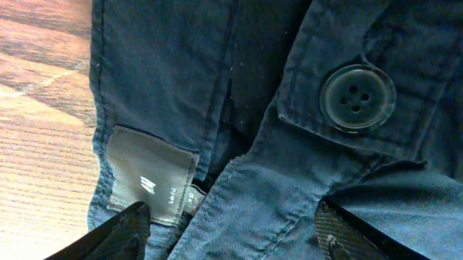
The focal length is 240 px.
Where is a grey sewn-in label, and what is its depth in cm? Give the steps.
Pixel: (153, 166)
Edges: (111, 166), (188, 188)
Span in pixels = √((188 - 111)² + (188 - 166)²) = 80 px
Physical span ≈ 3.0 cm
Depth = focal length × physical span / span in pixels = 240 × 3.0 / 80 = 9.0 cm
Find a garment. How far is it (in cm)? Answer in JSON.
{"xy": [211, 69], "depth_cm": 7.1}
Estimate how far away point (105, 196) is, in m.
0.10
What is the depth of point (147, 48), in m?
0.07
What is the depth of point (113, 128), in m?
0.08
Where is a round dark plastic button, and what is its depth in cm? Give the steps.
Pixel: (357, 97)
Edges: (320, 98), (395, 98)
Span in pixels = 395 - 320 = 75 px
Physical span ≈ 2.2 cm
Depth = focal length × physical span / span in pixels = 240 × 2.2 / 75 = 7.0 cm
